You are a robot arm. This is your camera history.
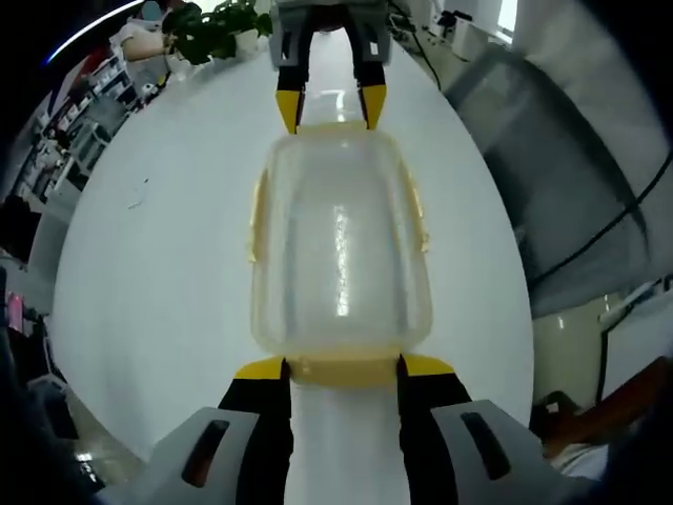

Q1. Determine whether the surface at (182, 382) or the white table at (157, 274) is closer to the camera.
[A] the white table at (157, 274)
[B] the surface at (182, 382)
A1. B

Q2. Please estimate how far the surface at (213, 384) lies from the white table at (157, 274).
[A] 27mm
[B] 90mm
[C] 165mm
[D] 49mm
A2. C

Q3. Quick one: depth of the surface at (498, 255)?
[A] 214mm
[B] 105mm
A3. A

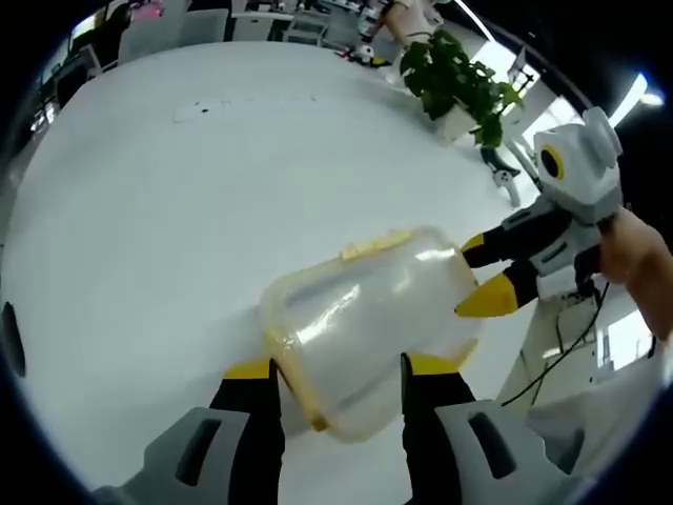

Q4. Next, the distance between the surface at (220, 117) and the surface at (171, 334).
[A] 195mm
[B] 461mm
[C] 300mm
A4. C

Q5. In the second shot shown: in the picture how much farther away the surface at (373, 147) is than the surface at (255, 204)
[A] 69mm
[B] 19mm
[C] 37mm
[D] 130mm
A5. D

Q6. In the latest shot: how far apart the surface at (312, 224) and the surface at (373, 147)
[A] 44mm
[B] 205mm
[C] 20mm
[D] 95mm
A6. B

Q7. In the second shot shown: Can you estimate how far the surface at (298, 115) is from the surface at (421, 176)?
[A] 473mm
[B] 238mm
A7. B

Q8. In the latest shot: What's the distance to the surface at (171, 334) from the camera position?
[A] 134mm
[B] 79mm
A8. A

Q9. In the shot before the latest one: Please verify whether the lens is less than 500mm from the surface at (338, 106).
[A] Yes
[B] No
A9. A

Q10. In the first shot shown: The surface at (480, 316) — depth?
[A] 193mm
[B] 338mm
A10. A

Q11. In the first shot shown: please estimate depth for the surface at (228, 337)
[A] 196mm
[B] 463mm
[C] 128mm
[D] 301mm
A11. A

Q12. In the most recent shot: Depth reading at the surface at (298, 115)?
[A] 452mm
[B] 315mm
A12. B

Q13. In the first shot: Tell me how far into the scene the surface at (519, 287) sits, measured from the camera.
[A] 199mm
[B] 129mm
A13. A

